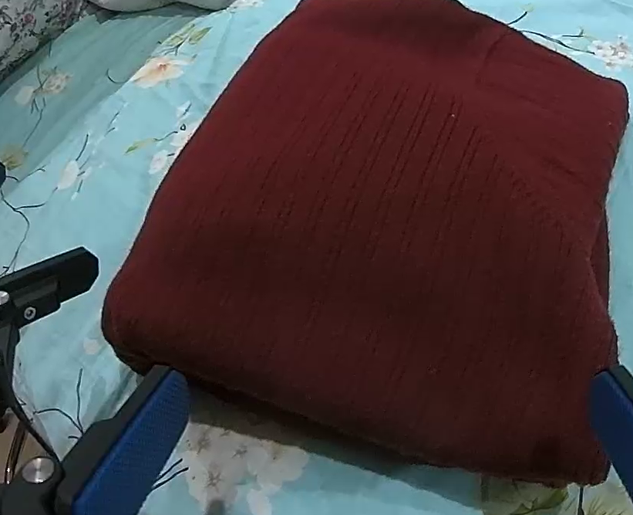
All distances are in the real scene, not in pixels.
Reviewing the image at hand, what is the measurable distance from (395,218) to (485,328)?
0.166 ft

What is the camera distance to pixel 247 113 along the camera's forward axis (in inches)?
8.41

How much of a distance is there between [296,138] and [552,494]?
0.18m

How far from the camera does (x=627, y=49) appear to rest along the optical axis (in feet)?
0.89

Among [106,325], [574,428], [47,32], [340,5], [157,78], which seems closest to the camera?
[574,428]

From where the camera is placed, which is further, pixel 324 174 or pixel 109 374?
pixel 109 374

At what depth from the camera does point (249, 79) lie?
22.8cm

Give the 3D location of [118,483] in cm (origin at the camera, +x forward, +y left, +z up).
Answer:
(8.4, 4.2, -4.5)

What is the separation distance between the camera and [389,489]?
6.97 inches

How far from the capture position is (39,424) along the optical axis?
0.859ft

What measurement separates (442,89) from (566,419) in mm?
146

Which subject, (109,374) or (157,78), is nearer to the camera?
(109,374)

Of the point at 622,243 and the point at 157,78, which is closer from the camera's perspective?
the point at 622,243

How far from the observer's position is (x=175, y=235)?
0.20m

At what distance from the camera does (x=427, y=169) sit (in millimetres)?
175

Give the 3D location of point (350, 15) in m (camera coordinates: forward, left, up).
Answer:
(0.254, -0.016, 0.140)

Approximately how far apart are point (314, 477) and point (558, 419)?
0.10m

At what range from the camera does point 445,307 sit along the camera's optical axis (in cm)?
15.9

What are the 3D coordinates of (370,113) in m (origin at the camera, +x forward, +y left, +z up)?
(0.195, -0.022, 0.060)

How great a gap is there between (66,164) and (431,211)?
1.195 ft

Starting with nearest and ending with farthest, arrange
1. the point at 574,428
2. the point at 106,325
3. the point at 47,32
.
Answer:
the point at 574,428, the point at 106,325, the point at 47,32

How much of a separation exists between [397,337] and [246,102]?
0.13 m

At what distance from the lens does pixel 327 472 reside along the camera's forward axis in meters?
0.19
